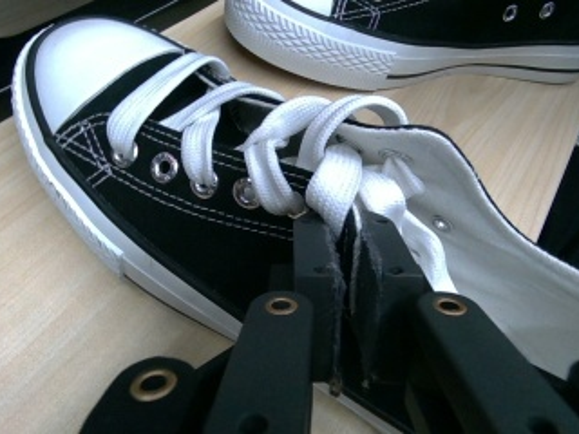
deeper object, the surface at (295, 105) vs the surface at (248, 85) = surface at (248, 85)
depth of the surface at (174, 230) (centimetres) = 13.1
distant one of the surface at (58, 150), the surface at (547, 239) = surface at (547, 239)
